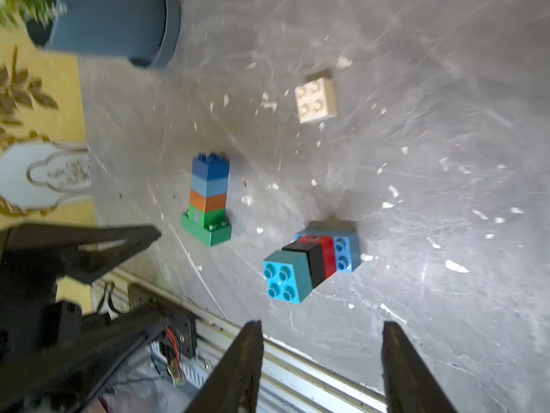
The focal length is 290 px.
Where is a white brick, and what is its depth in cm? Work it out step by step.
Location: (315, 99)
Edges: (297, 103), (334, 97)
Size in pixels = sqrt((334 - 297)^2 + (103 - 97)^2) = 37 px
Actual size ≈ 3.6 cm
Distance from the camera = focal length * actual size / size in pixels = 290 * 3.6 / 37 = 28.2 cm
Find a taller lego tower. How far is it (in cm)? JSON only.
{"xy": [207, 203], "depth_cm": 36.1}
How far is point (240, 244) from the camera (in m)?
0.38
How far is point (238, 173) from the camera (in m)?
0.36
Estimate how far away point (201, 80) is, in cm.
38.7
